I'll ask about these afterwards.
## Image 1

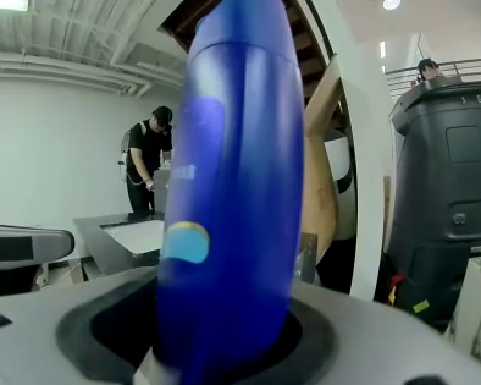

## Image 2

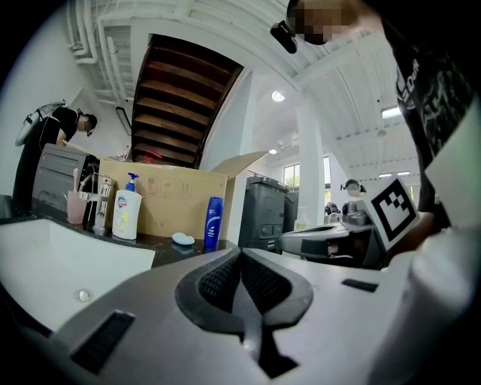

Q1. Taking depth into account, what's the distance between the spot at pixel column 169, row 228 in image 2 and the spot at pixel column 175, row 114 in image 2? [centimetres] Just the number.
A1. 186

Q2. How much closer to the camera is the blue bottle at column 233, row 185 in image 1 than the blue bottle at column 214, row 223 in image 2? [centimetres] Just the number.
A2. 33

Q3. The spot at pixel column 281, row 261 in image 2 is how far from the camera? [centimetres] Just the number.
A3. 7

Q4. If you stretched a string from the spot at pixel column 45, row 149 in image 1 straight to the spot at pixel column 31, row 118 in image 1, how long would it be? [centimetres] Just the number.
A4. 48

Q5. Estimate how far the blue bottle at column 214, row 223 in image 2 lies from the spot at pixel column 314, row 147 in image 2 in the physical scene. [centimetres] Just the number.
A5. 141

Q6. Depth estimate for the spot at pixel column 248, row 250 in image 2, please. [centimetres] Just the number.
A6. 10

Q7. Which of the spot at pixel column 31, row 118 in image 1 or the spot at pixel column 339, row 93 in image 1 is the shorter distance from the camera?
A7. spot at pixel column 339, row 93 in image 1

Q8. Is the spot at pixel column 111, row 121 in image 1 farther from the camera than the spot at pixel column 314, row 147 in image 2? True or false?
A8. true

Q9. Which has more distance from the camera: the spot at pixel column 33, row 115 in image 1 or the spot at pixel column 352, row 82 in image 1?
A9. spot at pixel column 33, row 115 in image 1

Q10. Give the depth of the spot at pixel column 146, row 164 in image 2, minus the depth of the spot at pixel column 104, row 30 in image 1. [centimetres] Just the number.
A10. -94

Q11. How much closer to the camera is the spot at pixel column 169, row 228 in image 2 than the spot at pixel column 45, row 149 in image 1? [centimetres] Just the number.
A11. 111

